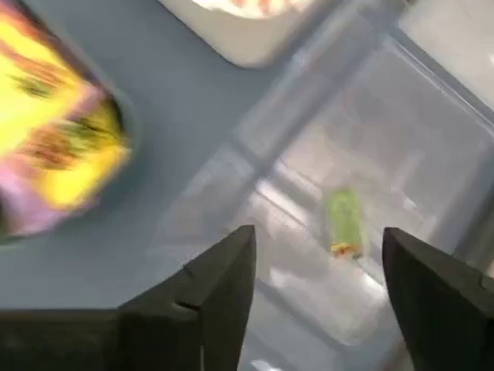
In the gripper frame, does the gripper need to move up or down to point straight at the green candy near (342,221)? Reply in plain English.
In gripper coordinates, pointing straight at the green candy near (342,221) requires the gripper to move down.
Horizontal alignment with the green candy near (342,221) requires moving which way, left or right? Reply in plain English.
From the hand's current position, the green candy near (342,221) is to the right.
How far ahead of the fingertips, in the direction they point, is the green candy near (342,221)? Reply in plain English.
The green candy near (342,221) lies ahead of the gripper tips, along the gripper axis, by 12.3cm.
